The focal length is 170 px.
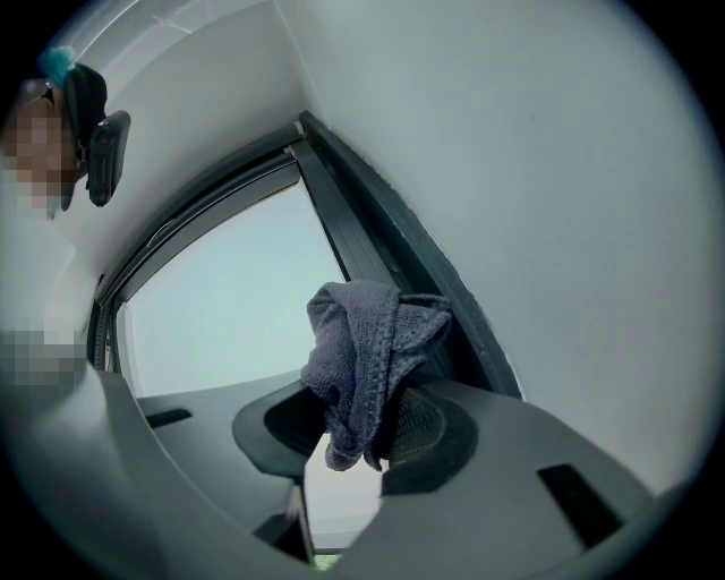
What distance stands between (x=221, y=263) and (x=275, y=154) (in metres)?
0.257

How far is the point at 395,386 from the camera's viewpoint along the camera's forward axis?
0.246ft

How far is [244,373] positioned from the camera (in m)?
0.253

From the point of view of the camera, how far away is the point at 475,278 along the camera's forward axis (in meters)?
0.088

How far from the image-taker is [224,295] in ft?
0.985

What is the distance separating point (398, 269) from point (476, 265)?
61mm

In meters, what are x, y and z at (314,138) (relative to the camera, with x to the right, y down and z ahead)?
(-0.080, -0.244, 0.228)

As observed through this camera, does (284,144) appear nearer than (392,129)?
No

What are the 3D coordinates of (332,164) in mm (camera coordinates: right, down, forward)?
(-39, -159, 197)

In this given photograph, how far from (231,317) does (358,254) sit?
305 mm

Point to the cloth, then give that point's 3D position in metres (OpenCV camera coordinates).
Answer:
[368,352], at (0.003, 0.033, 0.079)

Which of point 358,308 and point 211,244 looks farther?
point 211,244

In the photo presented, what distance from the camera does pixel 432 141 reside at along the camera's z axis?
6.8 cm

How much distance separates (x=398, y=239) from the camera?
124mm

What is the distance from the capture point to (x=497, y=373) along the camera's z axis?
0.077m

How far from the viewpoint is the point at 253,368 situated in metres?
0.256

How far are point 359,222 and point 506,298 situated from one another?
0.134 meters

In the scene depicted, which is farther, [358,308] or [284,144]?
[284,144]
